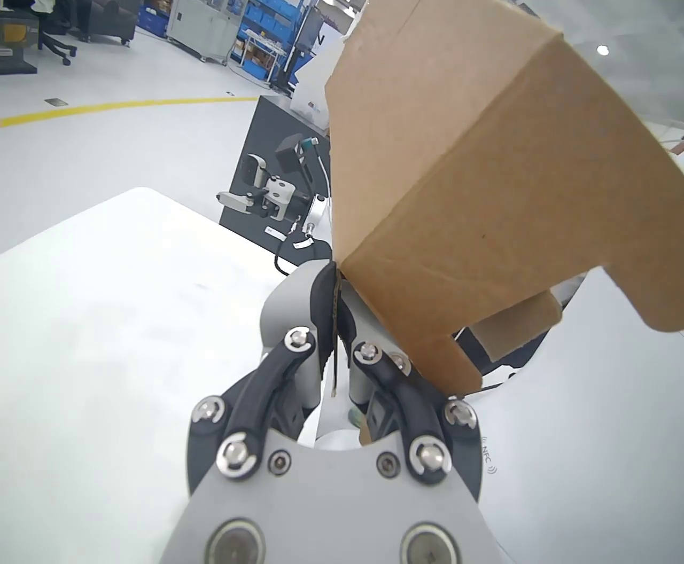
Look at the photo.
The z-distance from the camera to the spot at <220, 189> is 7 ft.
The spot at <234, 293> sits 2 ft from the camera.
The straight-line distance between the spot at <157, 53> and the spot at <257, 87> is 7 ft.
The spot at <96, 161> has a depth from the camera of 5 ft.
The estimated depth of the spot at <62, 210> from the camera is 4 ft.
